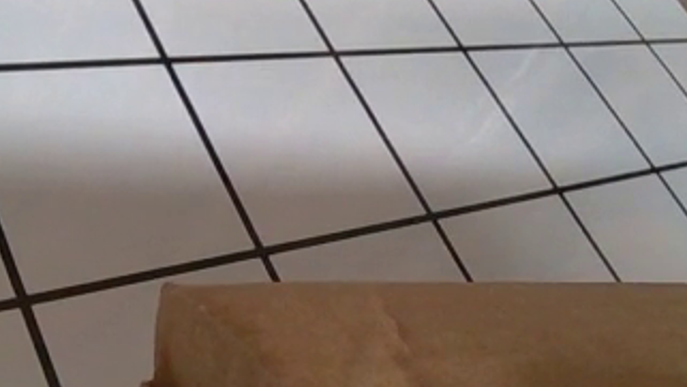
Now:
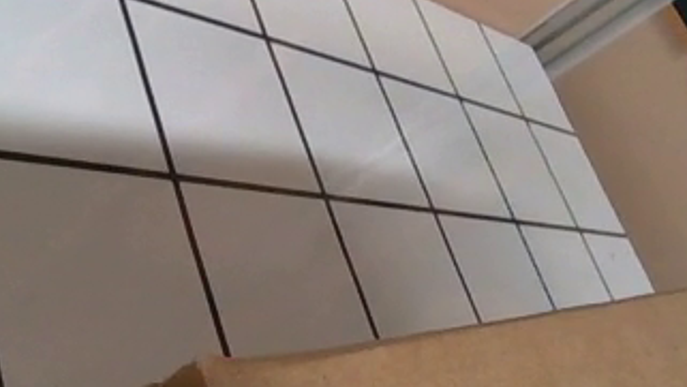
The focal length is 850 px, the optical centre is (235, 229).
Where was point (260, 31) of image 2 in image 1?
[324, 47]
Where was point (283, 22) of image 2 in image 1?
[347, 25]
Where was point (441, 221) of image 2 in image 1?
[569, 199]
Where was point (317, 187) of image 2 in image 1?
[420, 205]
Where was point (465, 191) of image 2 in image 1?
[588, 150]
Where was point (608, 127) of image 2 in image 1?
out of view
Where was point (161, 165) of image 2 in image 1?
[243, 239]
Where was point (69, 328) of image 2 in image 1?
out of view
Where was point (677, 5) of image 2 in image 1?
out of view
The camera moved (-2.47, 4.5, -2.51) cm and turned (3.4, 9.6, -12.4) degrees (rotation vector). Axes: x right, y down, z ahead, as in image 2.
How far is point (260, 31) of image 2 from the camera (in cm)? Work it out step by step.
Match in image 1: (324, 47)
Lens distortion: small
Without the rotation = (324, 47) rotated by (-3.4, -9.6, 12.4) degrees = (213, 108)
Shift in y = 108 − 31 = 77 px
Pixels from centre = 108 − 229 = -121 px
Depth = (focal length × move down − pixels from centre × move ahead) / shift = (850 × 4.5 − (-121) × (-2.51)) / 77 = (3825 − 303.71) / 77 = 3521.29 / 77 = 45.7 cm
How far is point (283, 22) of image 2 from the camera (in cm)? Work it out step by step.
Match in image 1: (347, 25)
Lens distortion: small
Without the rotation = (347, 25) rotated by (-3.4, -9.6, 12.4) degrees = (239, 92)
Shift in y = 92 − 22 = 70 px
Pixels from centre = 92 − 229 = -137 px
Depth = (focal length × move down − pixels from centre × move ahead) / shift = (850 × 4.5 − (-137) × (-2.51)) / 70 = (3825 − 343.87) / 70 = 3481.13 / 70 = 49.7 cm
